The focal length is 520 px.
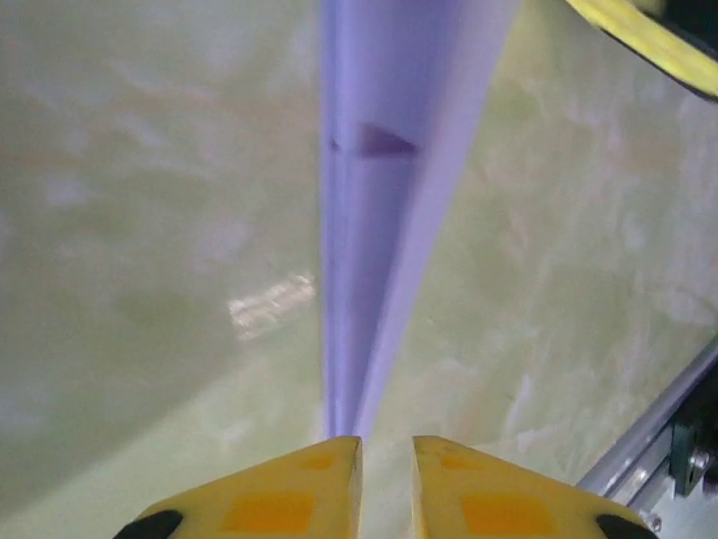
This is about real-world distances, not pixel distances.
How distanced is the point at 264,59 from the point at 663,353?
0.263 meters

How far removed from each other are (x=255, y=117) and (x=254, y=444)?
73 mm

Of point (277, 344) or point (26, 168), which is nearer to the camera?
point (26, 168)

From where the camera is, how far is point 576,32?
157 millimetres

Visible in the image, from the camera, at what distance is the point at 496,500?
7.0 cm

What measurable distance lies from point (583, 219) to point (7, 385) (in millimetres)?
177

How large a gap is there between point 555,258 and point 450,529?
137 mm

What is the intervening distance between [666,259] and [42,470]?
0.256 metres

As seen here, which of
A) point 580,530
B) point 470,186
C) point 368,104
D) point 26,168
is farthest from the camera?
point 470,186

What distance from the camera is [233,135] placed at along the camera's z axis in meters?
0.100

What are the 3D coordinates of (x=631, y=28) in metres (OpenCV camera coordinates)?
(0.064, -0.057, 0.117)

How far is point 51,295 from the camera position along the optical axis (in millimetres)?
88

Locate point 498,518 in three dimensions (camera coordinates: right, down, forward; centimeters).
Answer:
(1.9, 3.4, 7.0)

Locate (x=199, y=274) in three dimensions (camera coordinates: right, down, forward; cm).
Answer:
(-3.1, 0.1, 10.2)

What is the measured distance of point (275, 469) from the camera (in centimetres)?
7.7

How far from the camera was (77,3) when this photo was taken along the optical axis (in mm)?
80

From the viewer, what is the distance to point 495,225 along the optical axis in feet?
0.508

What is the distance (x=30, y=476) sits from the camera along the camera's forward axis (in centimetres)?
9.2

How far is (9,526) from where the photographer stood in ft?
0.302

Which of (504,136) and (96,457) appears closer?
(96,457)

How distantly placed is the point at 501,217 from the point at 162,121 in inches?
4.01

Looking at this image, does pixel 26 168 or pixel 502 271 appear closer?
pixel 26 168

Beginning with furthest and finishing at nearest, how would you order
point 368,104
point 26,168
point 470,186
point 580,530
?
point 470,186 → point 368,104 → point 26,168 → point 580,530
